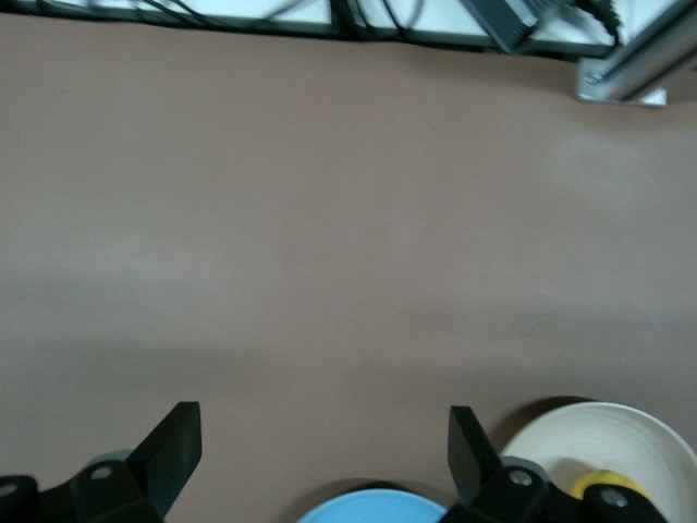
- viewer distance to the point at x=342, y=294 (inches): 15.2
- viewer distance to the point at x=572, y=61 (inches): 16.3
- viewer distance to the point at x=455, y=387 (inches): 15.1
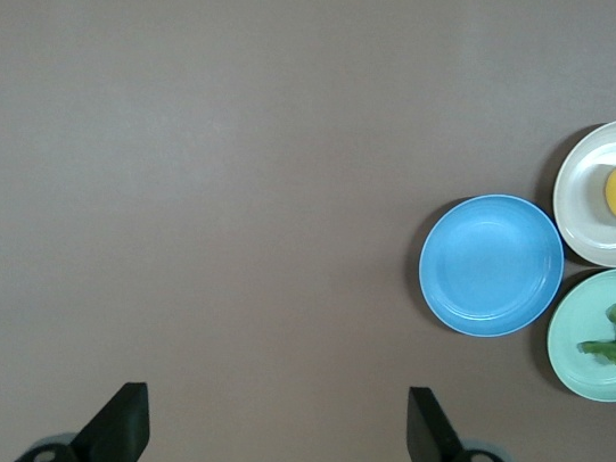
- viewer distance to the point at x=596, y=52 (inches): 23.0
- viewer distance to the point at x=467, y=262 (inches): 23.9
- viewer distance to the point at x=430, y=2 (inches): 22.6
